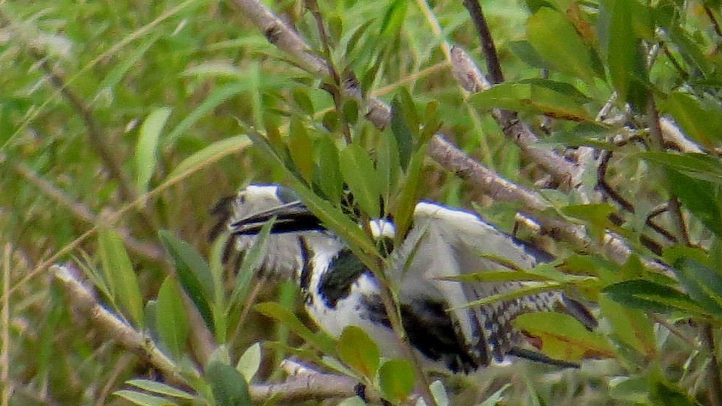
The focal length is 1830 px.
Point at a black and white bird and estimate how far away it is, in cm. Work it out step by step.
Location: (411, 278)
Edges: (229, 225), (592, 324)
Apparent size = sqrt((592 - 229)**2 + (324 - 225)**2) = 376 px
Real size ~ 30.7 cm
Distance = focal length * real size / apparent size = 1830 * 30.7 / 376 = 149.4 cm
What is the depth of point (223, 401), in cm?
85.0
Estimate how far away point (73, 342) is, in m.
1.561
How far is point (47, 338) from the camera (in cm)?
150.9
